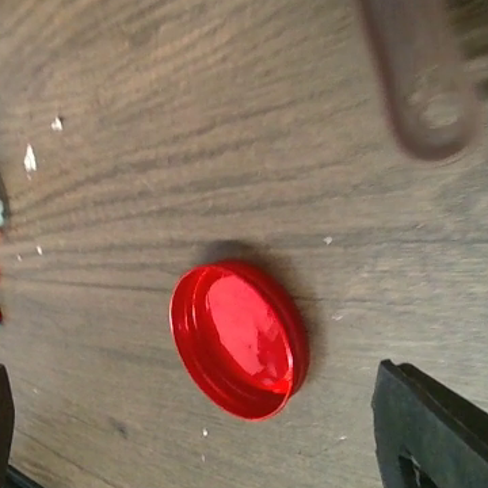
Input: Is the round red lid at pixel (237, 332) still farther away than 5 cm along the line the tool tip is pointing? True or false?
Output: true
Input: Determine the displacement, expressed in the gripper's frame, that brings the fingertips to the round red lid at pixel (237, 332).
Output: right: 0.020 m, down: 0.071 m, forward: 0.106 m
